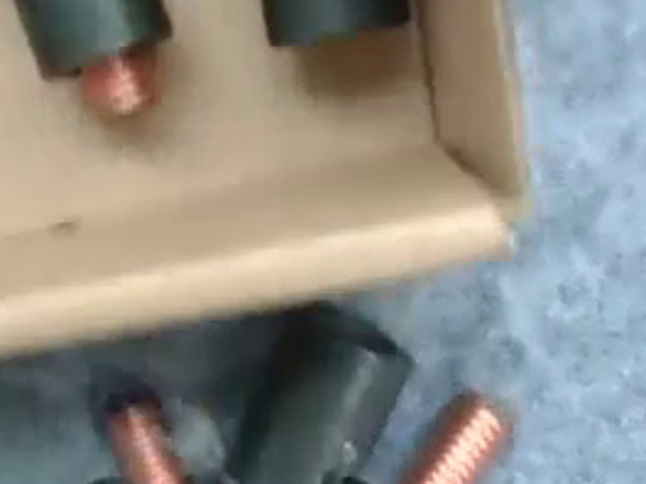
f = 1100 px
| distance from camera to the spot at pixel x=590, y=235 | 15.4 centimeters |
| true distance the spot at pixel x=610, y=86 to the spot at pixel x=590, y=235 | 2.0 centimeters |
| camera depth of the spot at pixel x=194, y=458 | 15.7 centimeters |
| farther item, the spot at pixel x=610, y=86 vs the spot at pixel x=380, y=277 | The spot at pixel x=610, y=86 |
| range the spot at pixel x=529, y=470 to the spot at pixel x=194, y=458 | 4.8 centimeters |
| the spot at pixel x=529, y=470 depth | 15.9 centimeters |
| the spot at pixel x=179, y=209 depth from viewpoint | 14.4 centimeters |
